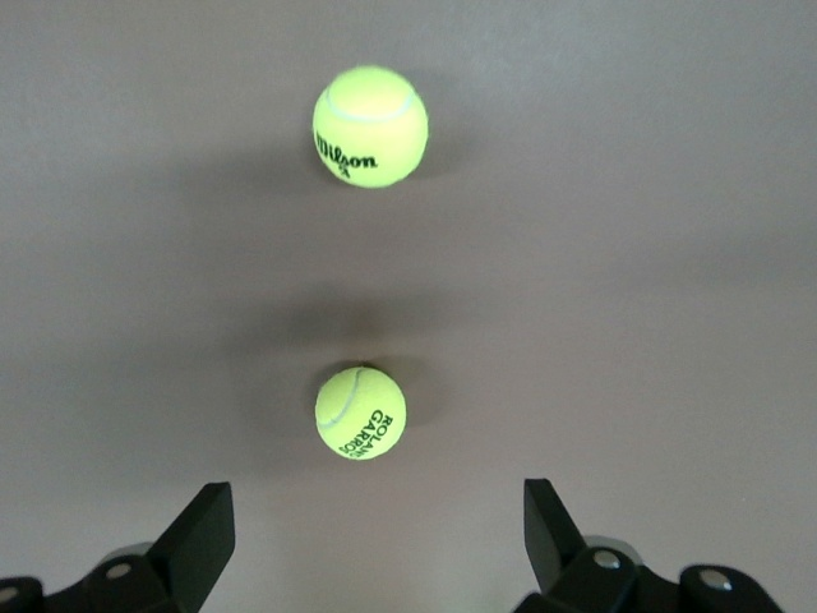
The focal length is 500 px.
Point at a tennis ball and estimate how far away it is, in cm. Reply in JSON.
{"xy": [370, 120], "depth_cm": 26.5}
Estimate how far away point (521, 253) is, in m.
0.355
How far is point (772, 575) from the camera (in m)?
0.479
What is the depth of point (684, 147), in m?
0.328
